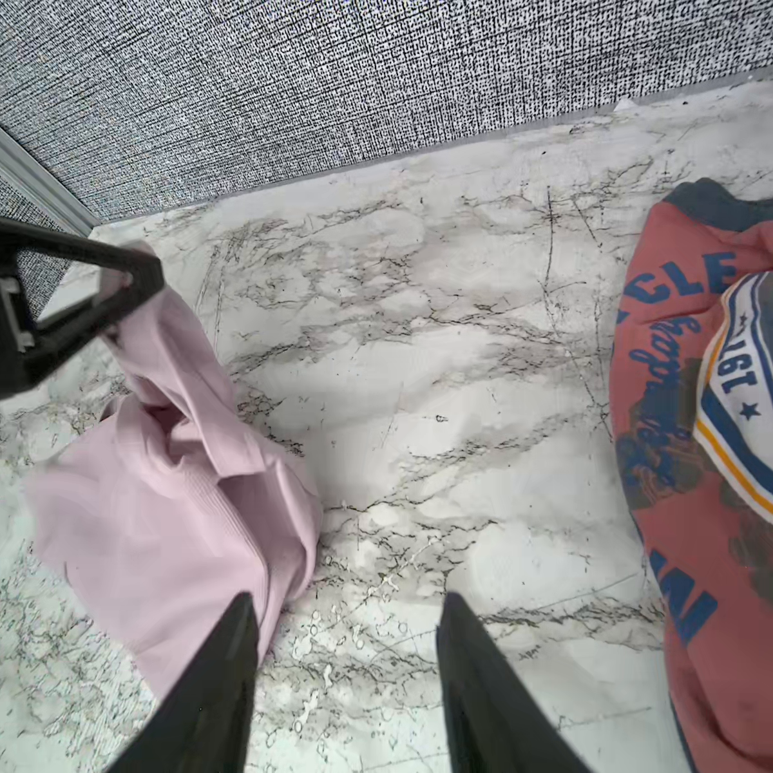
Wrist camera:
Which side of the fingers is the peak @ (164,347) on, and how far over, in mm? 86 mm left or so.
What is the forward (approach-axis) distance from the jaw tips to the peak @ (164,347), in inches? Estimated 5.0 in.
